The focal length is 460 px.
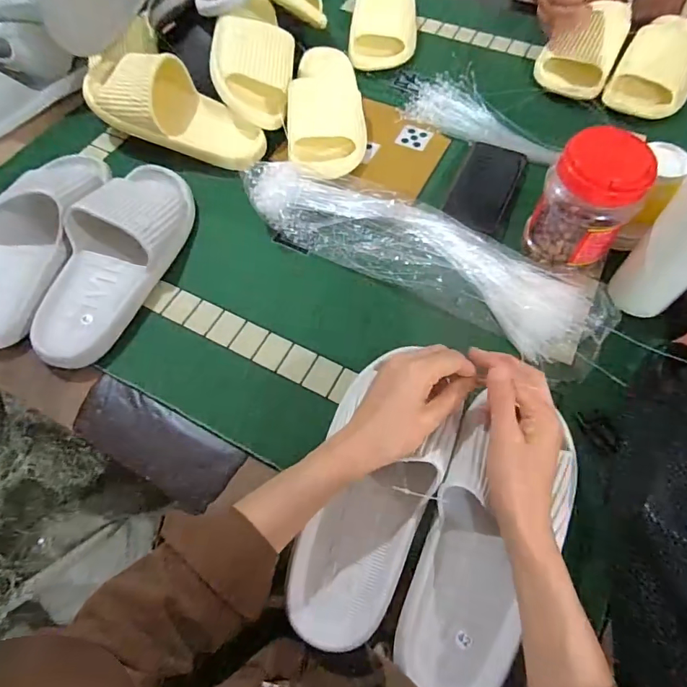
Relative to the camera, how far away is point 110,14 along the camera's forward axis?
2.254 ft

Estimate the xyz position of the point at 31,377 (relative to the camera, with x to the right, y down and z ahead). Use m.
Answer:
(-0.337, 0.036, 0.498)

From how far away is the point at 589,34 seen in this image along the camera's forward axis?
2.265 ft

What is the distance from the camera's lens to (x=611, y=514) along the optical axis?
0.40m

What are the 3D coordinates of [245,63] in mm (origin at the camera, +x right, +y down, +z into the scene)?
(-135, -386, 635)

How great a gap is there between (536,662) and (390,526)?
137 mm

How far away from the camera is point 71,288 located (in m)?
0.52

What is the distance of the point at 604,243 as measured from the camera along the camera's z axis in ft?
1.61

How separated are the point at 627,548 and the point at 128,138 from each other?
0.79 metres

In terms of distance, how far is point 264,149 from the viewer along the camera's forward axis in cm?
65.1

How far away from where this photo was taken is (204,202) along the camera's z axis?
60.8 centimetres

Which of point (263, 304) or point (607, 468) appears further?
point (263, 304)

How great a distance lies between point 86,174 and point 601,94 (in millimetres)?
741

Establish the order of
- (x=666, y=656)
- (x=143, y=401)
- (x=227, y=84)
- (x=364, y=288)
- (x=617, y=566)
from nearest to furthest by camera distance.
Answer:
(x=666, y=656) < (x=617, y=566) < (x=143, y=401) < (x=364, y=288) < (x=227, y=84)

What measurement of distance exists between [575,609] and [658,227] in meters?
0.35

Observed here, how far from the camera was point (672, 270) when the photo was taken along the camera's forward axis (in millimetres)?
454

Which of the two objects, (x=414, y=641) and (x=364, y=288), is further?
(x=364, y=288)

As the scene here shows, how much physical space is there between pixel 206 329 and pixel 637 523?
45.0 cm

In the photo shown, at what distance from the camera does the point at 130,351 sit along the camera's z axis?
50.7cm

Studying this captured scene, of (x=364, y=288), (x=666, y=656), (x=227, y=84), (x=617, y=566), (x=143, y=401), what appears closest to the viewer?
(x=666, y=656)

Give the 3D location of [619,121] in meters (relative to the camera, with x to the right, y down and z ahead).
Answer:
(0.412, -0.331, 0.689)

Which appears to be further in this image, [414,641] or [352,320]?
[352,320]

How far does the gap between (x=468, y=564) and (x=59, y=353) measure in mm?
452
